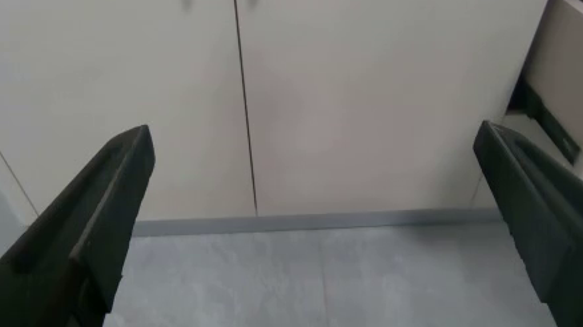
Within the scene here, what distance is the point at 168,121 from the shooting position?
675 millimetres

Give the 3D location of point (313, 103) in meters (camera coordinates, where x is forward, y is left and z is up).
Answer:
(0.676, -0.034, 0.095)

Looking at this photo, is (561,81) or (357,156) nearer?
(561,81)

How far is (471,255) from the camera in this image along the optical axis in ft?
3.036

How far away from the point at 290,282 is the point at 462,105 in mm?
477

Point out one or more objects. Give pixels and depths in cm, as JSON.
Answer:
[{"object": "grey floor", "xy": [300, 299], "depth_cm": 86.7}, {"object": "closed cabinet doors", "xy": [300, 60], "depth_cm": 62.2}]

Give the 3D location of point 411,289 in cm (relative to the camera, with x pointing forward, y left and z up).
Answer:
(87.9, -24.2, -25.2)

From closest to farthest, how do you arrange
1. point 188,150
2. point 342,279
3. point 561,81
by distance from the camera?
1. point 561,81
2. point 188,150
3. point 342,279

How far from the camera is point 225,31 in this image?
22.84 inches

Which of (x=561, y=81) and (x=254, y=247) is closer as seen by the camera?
(x=561, y=81)

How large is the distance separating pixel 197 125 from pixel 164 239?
377mm

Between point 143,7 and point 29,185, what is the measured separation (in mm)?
403

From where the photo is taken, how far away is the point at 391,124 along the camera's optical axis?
0.718 m

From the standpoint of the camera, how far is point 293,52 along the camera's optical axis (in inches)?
24.03

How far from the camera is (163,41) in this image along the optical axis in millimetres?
581

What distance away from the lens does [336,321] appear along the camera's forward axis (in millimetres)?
837

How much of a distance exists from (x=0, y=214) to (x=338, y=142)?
1.947 ft

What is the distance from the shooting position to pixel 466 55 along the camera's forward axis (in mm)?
635
